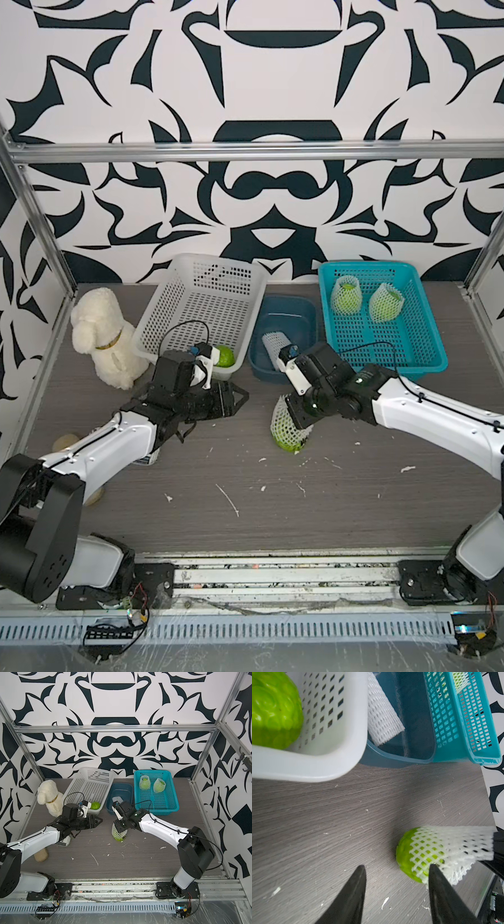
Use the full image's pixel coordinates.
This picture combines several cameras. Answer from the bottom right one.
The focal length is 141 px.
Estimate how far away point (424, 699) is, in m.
0.257
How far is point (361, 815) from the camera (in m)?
0.201
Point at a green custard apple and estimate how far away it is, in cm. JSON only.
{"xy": [404, 857], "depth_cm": 19.4}
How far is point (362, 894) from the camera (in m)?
0.087
